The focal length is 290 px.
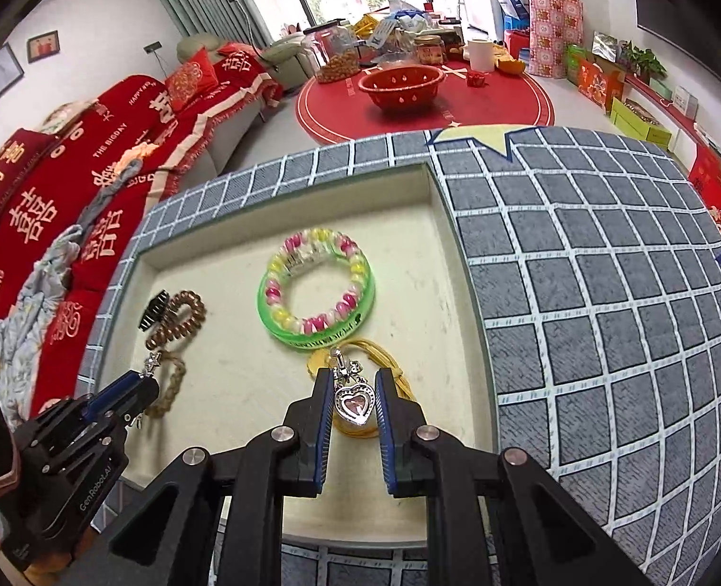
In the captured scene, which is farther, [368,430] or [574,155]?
[574,155]

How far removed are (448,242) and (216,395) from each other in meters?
0.175

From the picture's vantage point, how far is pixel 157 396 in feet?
0.531

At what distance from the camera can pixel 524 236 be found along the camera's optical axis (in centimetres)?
17.3

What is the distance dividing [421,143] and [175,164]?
1.054 m

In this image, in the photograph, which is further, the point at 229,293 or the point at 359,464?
the point at 229,293

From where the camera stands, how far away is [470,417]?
12.7 cm

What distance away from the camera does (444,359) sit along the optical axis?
0.480 feet

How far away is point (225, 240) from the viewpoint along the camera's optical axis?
231 mm

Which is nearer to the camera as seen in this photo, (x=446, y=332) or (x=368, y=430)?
(x=368, y=430)

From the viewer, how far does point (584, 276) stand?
14.7 cm

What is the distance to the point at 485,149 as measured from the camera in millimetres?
229

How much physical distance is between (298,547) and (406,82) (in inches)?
30.39

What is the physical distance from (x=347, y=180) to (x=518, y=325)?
0.145 m

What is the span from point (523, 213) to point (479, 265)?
0.061 m

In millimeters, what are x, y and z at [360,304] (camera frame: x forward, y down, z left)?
(157, 6, 0)

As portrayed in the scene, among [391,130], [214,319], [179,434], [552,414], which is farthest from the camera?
[391,130]

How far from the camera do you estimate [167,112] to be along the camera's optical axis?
1.332 meters

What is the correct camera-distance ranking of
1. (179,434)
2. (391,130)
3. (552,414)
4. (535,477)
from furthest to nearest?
1. (391,130)
2. (179,434)
3. (552,414)
4. (535,477)

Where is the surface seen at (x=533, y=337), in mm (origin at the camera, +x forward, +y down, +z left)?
(140, 24, -95)

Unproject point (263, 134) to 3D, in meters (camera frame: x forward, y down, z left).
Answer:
(1.667, -1.062, 0.636)

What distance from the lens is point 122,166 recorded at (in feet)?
2.880

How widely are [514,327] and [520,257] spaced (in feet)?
0.162
